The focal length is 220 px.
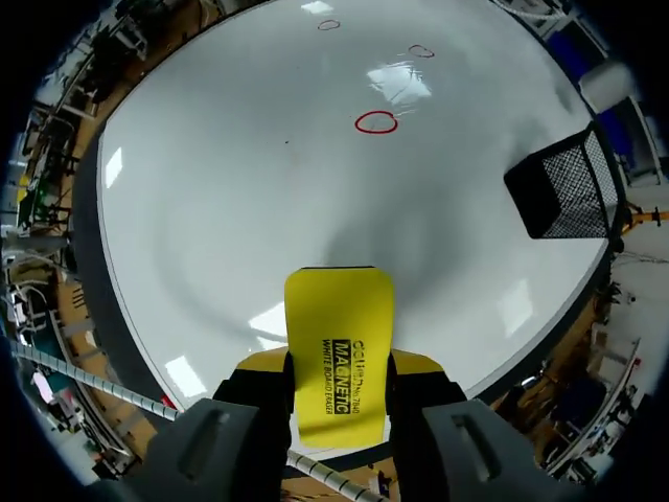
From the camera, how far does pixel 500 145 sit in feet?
0.497

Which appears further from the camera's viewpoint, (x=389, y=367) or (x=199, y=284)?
(x=199, y=284)

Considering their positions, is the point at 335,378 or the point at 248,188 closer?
the point at 335,378

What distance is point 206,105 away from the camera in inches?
6.07

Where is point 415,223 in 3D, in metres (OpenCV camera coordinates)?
(0.056, -0.025, 0.157)

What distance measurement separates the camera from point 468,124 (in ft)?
0.497

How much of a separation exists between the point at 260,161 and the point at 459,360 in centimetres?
24.1

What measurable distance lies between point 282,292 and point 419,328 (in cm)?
11.1

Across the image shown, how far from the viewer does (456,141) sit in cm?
15.3

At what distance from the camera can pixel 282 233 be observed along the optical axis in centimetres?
15.9

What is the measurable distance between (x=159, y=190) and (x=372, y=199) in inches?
8.15

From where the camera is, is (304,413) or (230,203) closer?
(304,413)

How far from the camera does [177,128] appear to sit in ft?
0.510

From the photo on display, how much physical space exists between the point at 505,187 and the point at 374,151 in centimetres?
12.7

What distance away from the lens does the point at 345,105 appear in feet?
0.503

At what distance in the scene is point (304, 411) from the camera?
84 millimetres

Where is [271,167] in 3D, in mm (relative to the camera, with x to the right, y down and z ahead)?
(-54, -69, 157)

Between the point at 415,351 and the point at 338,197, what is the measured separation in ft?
0.451

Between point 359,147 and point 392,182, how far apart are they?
0.037 meters

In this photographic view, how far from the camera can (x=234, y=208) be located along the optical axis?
0.522 ft

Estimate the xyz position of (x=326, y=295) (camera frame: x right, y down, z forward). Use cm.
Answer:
(-0.6, 1.6, 9.0)
